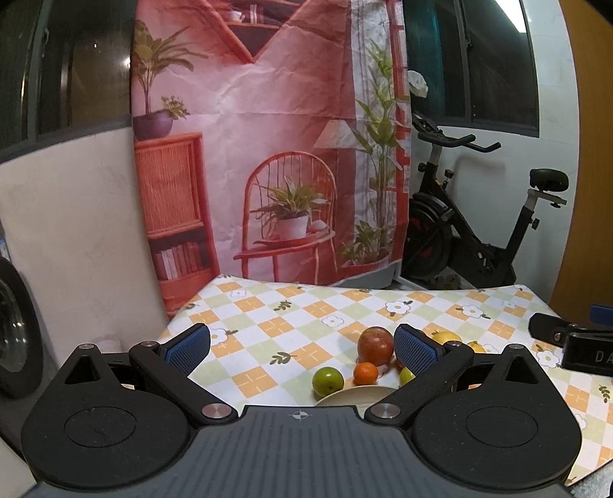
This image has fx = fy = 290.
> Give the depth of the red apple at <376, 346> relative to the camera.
Around 41.3 centimeters
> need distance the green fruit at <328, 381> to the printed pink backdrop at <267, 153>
Around 77.6 centimeters
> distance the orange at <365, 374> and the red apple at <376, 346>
Around 4.8 centimeters
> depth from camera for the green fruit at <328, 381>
Around 36.4 centimeters
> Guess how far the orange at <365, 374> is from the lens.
Around 38.8 centimeters
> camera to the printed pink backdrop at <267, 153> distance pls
Around 91.9 centimeters
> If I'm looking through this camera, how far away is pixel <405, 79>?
Around 114.5 centimeters
